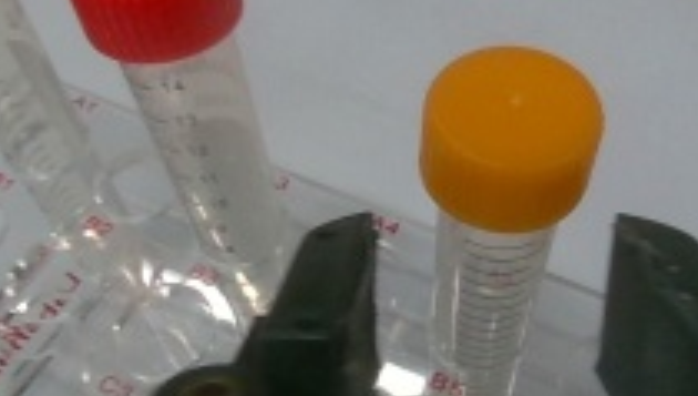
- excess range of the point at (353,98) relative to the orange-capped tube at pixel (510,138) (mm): 178
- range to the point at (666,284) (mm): 80
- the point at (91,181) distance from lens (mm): 151
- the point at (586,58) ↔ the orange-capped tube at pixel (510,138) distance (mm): 200
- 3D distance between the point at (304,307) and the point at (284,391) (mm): 9
